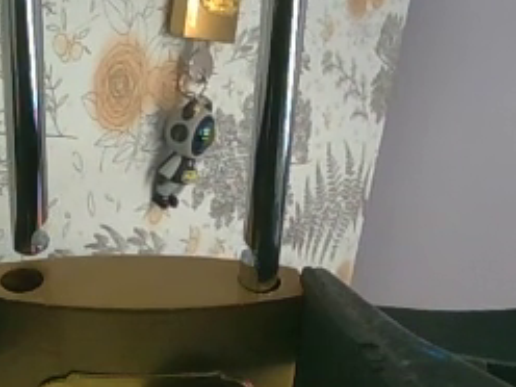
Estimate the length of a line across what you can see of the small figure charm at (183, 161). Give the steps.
Real size ≈ 6.1 cm
Edges: (174, 207), (197, 95)
Size in the image = sqrt((197 - 174)^2 + (207 - 95)^2) = 114 px
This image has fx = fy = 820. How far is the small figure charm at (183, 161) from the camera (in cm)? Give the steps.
Distance from the camera = focal length * real size / size in the image = 820 * 6.1 / 114 = 43.9 cm
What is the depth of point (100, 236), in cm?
39.3
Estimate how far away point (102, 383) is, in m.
0.140
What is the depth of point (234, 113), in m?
0.476
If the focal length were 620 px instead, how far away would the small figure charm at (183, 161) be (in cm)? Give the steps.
Distance from the camera = focal length * real size / size in the image = 620 * 6.1 / 114 = 33.2 cm
